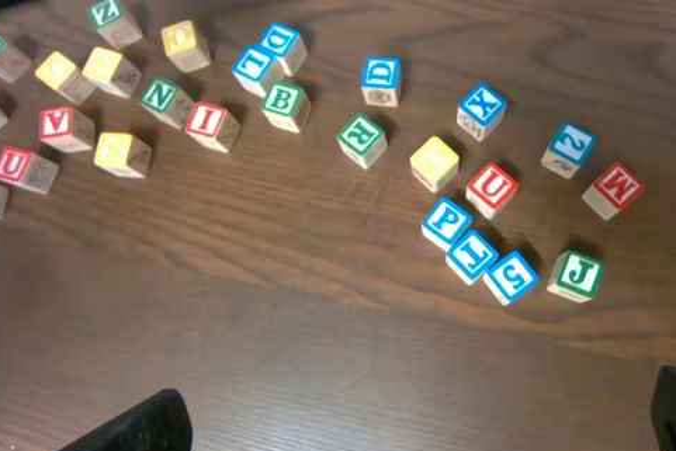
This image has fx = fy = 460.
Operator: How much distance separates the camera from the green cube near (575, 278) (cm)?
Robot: Approx. 34.6 centimeters.
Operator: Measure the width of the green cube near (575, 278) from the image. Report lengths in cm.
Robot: Approx. 3.4 centimeters.
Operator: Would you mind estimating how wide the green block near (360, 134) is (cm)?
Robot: Approx. 3.1 centimeters.
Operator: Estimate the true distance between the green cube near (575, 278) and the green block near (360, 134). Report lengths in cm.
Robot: Approx. 20.9 centimeters.
